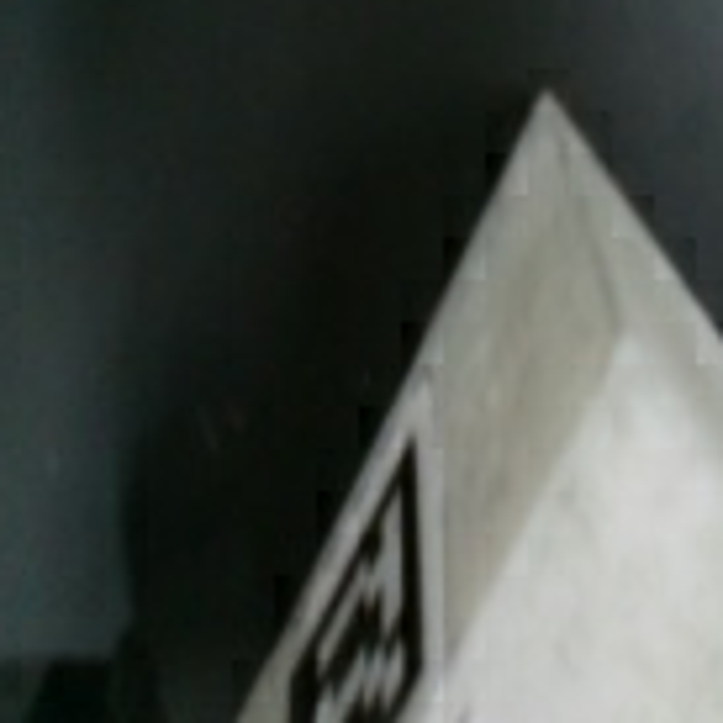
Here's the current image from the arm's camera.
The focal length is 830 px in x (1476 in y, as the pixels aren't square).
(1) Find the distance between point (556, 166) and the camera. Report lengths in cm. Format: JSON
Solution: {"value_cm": 7}
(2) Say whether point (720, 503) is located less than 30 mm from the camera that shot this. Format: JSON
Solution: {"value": false}
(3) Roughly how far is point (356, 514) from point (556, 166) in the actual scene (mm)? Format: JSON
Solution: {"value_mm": 29}
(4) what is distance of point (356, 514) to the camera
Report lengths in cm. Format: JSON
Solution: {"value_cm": 8}
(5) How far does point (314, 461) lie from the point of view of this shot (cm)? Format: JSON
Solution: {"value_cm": 9}
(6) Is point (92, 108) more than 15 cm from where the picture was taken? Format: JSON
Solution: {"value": false}
